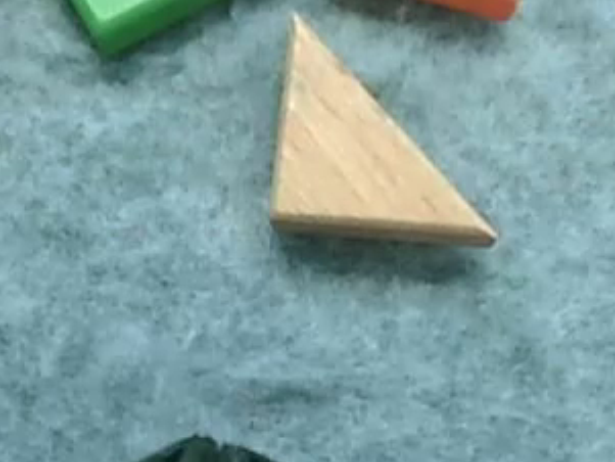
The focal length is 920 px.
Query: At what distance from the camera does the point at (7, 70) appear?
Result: Approx. 15.9 centimeters.
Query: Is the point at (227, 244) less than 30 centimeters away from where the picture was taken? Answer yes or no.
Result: Yes.
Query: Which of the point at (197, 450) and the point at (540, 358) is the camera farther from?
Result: The point at (540, 358).
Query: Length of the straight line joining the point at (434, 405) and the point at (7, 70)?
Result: Approx. 9.1 centimeters.
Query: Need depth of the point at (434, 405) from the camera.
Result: Approx. 14.5 centimeters.
